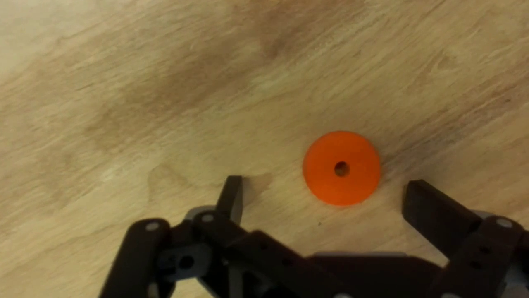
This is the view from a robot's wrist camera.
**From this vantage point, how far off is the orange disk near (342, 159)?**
14.6 centimetres

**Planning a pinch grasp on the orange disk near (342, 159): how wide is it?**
3.7 centimetres

